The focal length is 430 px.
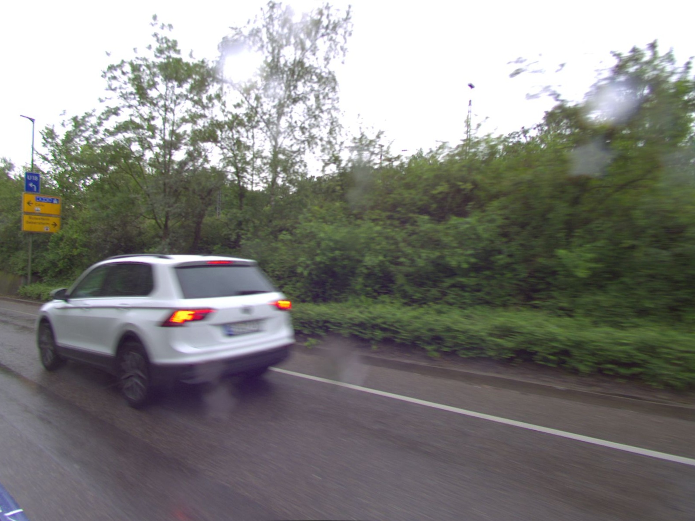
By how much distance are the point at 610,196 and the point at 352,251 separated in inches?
172

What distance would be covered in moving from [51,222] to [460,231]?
65.0 feet

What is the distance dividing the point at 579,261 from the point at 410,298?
8.88 ft

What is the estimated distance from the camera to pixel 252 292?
11.7ft

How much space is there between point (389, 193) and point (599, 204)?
504cm

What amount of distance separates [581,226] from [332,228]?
4.79 m

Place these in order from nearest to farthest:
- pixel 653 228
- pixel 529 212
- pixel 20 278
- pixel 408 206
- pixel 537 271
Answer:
1. pixel 653 228
2. pixel 537 271
3. pixel 529 212
4. pixel 408 206
5. pixel 20 278

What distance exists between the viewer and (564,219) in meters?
7.55

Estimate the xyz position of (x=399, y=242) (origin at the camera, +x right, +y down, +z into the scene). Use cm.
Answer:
(107, -35, 902)

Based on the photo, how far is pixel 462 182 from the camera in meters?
9.21

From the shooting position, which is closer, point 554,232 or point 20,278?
point 554,232

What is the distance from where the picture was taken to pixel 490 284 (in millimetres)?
7374

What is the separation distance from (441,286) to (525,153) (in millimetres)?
3658

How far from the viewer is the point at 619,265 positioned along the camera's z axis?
602cm

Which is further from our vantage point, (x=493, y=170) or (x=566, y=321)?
(x=493, y=170)

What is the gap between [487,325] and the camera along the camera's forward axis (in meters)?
6.06

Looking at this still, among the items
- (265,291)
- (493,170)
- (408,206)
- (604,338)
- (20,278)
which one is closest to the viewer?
(265,291)

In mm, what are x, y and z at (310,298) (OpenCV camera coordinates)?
(-337, 334, 3882)

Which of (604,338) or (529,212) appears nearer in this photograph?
(604,338)

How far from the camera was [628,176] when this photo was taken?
20.8 ft

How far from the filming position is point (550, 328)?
17.9ft

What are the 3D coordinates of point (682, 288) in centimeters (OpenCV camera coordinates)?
(412, 34, 560)

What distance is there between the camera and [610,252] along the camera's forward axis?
605cm
